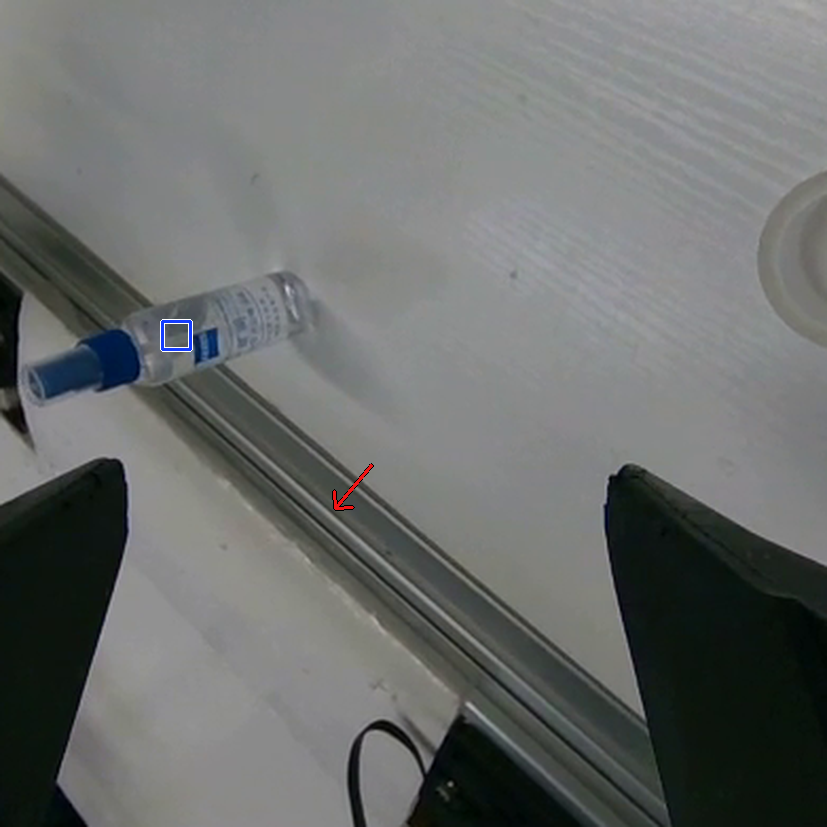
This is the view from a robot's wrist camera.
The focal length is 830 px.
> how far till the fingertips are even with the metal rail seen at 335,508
5.5 in
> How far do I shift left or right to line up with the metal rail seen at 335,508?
left 1.0 in
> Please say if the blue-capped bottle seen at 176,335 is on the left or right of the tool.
left
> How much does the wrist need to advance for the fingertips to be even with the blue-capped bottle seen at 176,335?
5.9 in
